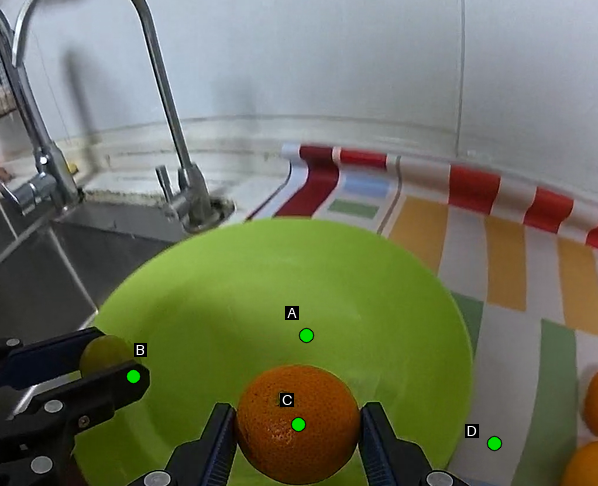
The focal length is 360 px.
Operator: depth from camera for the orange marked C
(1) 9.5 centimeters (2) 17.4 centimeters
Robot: (1) 9.5 centimeters
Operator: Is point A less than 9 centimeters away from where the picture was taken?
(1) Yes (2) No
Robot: (2) No
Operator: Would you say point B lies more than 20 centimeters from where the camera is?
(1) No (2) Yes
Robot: (1) No
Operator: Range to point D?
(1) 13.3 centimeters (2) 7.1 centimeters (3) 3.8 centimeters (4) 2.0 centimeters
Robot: (1) 13.3 centimeters
